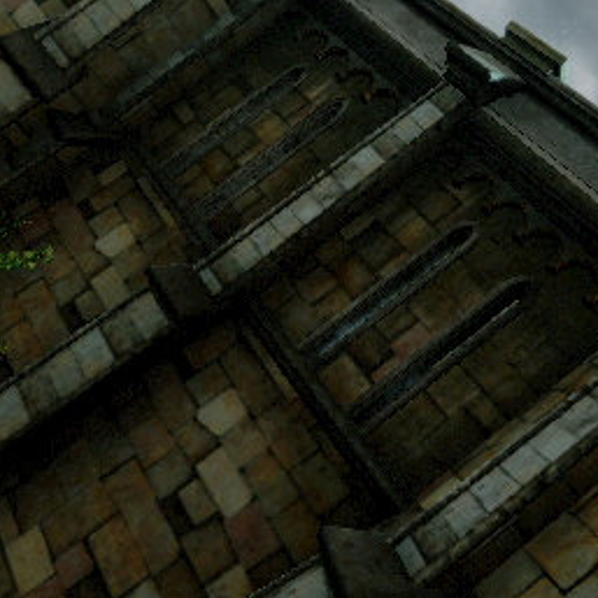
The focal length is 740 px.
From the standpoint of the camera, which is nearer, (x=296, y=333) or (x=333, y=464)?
(x=333, y=464)

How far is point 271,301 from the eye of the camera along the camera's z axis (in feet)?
29.9

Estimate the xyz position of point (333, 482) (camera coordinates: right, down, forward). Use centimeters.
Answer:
(37, 189, 788)

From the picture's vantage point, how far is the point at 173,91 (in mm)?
10923

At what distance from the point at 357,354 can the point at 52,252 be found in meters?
4.63

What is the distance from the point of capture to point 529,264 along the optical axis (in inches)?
325

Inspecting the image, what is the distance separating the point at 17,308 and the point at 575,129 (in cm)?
744

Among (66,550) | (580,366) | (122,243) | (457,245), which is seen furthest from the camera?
(122,243)

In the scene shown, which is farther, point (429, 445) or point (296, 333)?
point (296, 333)

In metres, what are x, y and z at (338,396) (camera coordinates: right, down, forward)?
(0.44, 1.06, 8.33)

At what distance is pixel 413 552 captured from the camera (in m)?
5.84

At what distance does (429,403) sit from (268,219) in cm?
293

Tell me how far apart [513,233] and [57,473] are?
19.3 ft

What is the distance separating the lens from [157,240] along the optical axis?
32.6ft

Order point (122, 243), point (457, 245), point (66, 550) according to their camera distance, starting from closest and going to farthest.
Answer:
point (66, 550) → point (457, 245) → point (122, 243)

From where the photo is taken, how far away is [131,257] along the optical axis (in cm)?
991

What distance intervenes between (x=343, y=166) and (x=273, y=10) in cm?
339

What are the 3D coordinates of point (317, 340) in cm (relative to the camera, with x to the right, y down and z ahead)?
(22, 46, 870)

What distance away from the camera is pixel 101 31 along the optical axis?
1028 centimetres

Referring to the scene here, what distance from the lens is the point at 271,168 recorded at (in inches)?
390

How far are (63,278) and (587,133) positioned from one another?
6.87 m

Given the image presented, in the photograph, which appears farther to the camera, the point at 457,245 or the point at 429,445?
the point at 457,245

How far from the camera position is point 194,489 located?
26.9 feet
